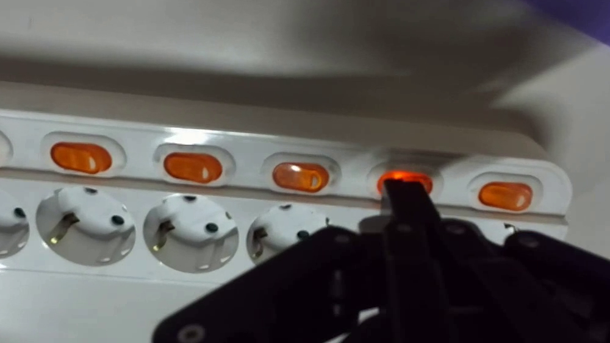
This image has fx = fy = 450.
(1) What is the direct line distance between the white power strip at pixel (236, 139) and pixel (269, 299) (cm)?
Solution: Approximately 8.6 centimeters.
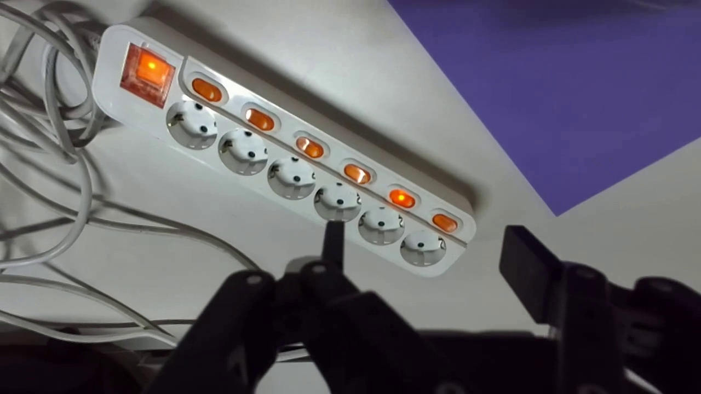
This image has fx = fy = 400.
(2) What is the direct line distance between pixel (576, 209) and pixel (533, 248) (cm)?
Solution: Approximately 25.3 centimeters.
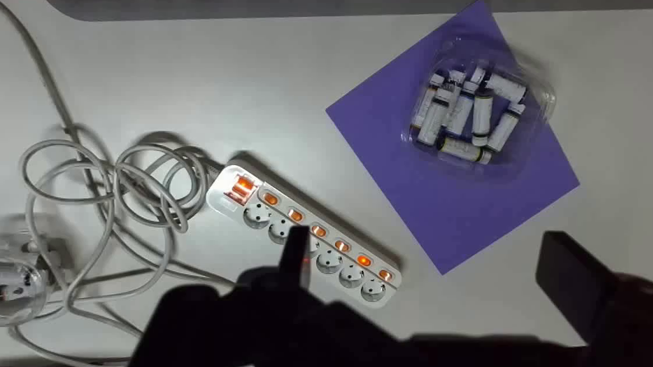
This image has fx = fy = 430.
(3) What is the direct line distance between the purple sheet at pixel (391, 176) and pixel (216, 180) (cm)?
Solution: Approximately 25.1 centimeters.
